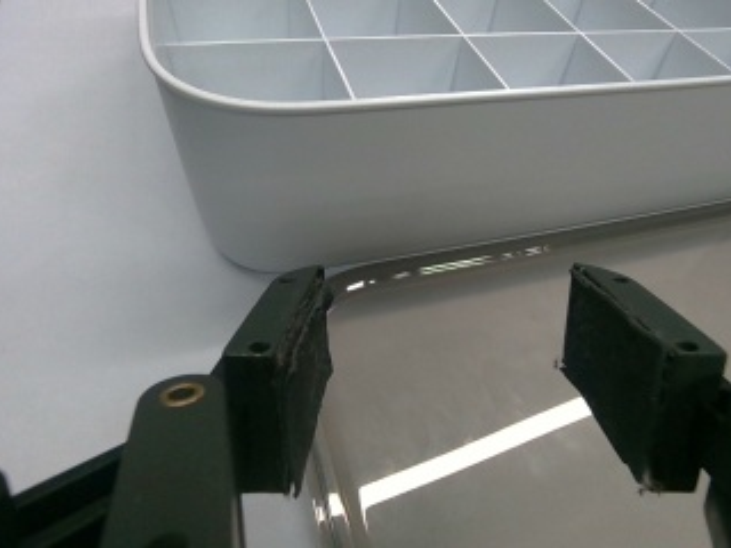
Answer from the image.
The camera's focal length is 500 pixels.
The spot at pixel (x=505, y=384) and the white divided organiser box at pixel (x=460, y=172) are 7 cm apart.
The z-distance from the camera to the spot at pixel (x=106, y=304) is 18 cm.
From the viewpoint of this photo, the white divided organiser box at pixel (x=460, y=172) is 17 cm away.
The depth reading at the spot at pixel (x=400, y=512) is 14 cm.
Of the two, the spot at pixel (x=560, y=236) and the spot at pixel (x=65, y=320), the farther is the spot at pixel (x=560, y=236).
